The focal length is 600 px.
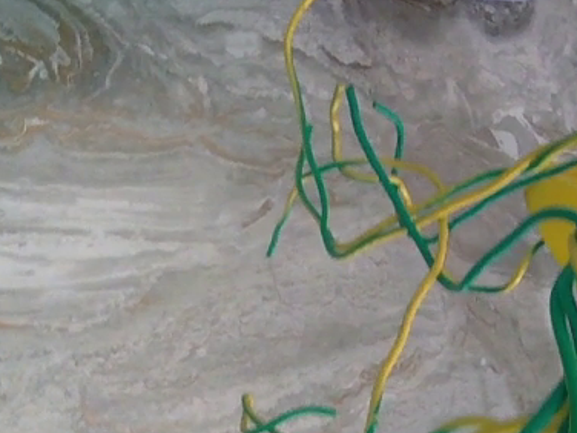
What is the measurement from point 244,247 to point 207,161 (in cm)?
4.8

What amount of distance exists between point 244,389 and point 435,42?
0.275 m

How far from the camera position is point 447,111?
1.404 ft

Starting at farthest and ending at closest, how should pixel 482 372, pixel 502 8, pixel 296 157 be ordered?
pixel 502 8
pixel 482 372
pixel 296 157

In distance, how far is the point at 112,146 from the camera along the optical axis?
0.288 meters

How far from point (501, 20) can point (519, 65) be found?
38 millimetres

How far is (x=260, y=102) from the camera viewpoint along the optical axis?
1.110 feet

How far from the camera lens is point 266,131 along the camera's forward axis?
0.338m

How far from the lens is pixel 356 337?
35.3cm

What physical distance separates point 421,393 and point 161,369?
0.582 feet

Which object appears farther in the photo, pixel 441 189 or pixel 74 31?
pixel 441 189

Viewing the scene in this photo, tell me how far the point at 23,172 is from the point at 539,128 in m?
0.397

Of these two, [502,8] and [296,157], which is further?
[502,8]

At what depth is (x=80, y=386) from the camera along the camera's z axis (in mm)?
264

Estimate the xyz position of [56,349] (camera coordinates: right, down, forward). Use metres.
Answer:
(-0.099, 0.057, 0.260)

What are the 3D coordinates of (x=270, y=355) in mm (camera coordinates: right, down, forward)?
(-9, 74, 319)

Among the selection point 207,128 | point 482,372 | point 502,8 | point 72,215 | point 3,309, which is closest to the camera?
point 3,309

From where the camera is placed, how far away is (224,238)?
12.35 inches

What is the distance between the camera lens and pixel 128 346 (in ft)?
0.911

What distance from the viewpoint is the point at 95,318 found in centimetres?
27.2

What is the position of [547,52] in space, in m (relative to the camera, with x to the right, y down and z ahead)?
(0.223, -0.141, 0.514)

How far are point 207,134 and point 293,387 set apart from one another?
0.142 metres

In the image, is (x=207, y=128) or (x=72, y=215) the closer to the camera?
(x=72, y=215)
